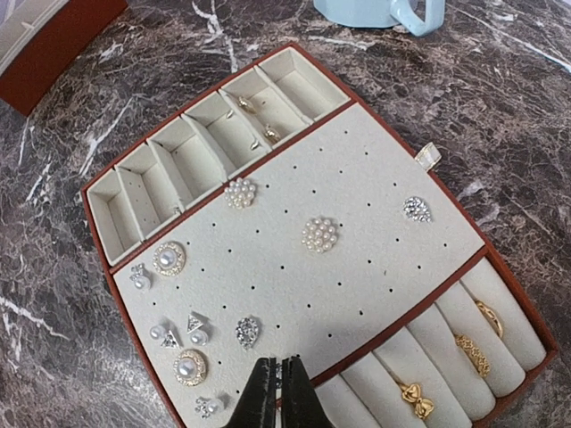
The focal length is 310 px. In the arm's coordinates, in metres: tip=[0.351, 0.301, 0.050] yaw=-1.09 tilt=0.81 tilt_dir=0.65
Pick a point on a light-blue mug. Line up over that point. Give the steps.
Light-blue mug: at (361, 13)
Spot straight below the gripper: (293, 356)
Gap right in the picture: about 0.055 m
Gap up in the picture: about 0.203 m
Picture right, in the arm's axes = (cos(yaw), sin(yaw)) = (cos(-1.09), sin(-1.09)) = (0.462, -0.887)
Picture up, in the arm's axes = (-sin(yaw), cos(yaw)) = (0.887, 0.462)
Move = gap right * picture right + gap up * picture up = 0.055 * (0.462, -0.887) + 0.203 * (0.887, 0.462) = (0.205, 0.045) m
New position = tip + move = (0.351, 0.301) + (0.205, 0.045) = (0.556, 0.346) m
Distance to move = sqrt(0.205^2 + 0.045^2) = 0.210 m
Lined up already (within 0.02 m)? 0.210 >= 0.02, so no
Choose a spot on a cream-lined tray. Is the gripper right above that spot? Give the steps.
Cream-lined tray: at (399, 278)
Spot straight below the gripper: (293, 356)
Gap right in the picture: about 0.045 m
Gap up in the picture: about 0.031 m
Picture right, in the arm's axes = (cos(yaw), sin(yaw)) = (cos(-1.09), sin(-1.09)) = (0.462, -0.887)
Picture up, in the arm's axes = (-sin(yaw), cos(yaw)) = (0.887, 0.462)
Move = gap right * picture right + gap up * picture up = 0.045 * (0.462, -0.887) + 0.031 * (0.887, 0.462) = (0.048, -0.026) m
New position = tip + move = (0.351, 0.301) + (0.048, -0.026) = (0.399, 0.275) m
Distance to move = sqrt(0.048^2 + (-0.026)^2) = 0.055 m
Lined up (within 0.02 m)? 0.055 >= 0.02, so no
